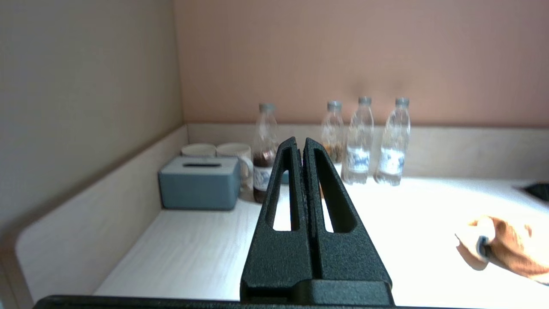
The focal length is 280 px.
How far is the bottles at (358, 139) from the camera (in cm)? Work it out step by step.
Real span: about 23.0 cm
Edges: (353, 183), (364, 97)
Apparent span = sqrt((364 - 353)^2 + (183 - 97)^2) = 87 px
Distance from the camera = focal length * real span / apparent span = 280 * 23.0 / 87 = 74.0 cm
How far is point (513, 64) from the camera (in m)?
0.707
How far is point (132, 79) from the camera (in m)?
0.515
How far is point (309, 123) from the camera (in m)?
0.774
